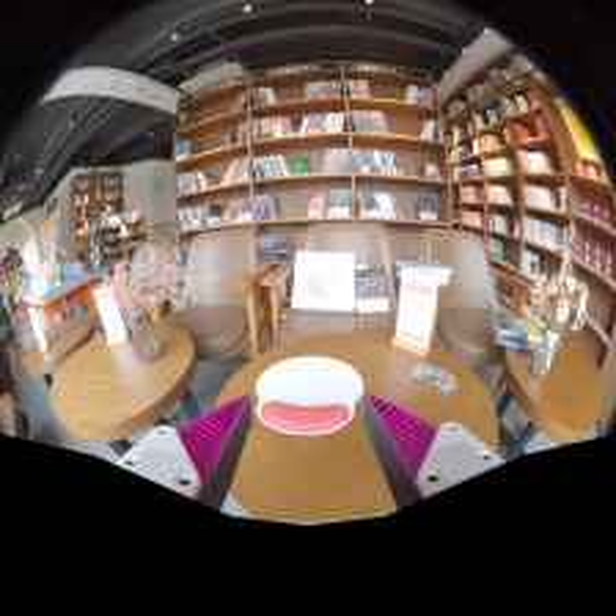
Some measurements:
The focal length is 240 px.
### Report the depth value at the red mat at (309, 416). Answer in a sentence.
Looking through the camera, the red mat at (309, 416) is about 41.0cm away.

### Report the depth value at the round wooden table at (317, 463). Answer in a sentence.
Looking through the camera, the round wooden table at (317, 463) is about 33.3cm away.

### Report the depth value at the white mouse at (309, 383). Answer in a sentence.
Looking through the camera, the white mouse at (309, 383) is about 52.4cm away.

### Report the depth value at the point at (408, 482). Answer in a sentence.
Looking through the camera, the point at (408, 482) is about 6.6cm away.

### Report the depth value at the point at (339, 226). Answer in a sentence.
Looking through the camera, the point at (339, 226) is about 122.9cm away.

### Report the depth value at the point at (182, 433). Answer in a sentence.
Looking through the camera, the point at (182, 433) is about 9.7cm away.

